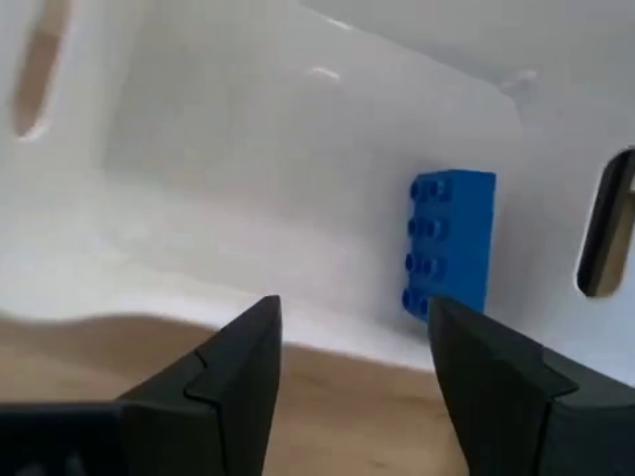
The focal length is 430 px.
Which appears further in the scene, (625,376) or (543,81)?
(543,81)

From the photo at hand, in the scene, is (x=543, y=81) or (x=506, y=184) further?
(x=506, y=184)

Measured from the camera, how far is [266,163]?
190 millimetres

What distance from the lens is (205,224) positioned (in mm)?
185

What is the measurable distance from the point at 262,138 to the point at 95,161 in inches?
2.72

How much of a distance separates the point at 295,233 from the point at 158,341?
0.075 m

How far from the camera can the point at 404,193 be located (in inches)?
8.16

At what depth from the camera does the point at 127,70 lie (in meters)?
0.175

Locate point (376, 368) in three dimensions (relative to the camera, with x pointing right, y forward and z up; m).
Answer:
(0.028, 0.206, -0.063)

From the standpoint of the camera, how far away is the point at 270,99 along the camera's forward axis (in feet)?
0.622

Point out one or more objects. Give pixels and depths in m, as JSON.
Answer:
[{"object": "blue brick", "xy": [450, 243], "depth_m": 0.178}, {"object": "white bin", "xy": [324, 146], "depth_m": 0.197}]

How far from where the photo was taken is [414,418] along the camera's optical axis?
0.212 meters

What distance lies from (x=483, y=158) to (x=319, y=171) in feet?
0.281

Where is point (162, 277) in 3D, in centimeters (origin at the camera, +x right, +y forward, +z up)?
(-6.6, 18.1, -1.6)

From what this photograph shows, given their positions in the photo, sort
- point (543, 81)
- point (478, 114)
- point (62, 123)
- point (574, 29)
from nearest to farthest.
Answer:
1. point (62, 123)
2. point (574, 29)
3. point (543, 81)
4. point (478, 114)

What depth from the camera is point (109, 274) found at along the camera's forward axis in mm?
176

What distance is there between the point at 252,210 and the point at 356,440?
0.120 meters

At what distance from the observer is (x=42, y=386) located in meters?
0.170
